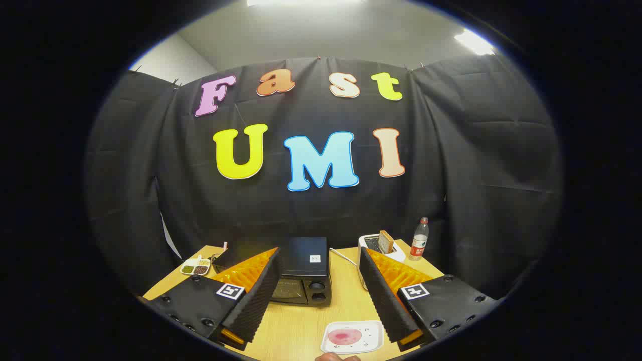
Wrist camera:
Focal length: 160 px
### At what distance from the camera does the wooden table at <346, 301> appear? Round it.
37 cm

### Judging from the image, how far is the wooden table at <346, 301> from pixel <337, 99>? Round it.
102 cm

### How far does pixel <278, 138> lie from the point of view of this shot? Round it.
74 cm

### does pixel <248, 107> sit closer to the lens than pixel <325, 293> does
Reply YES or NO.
NO

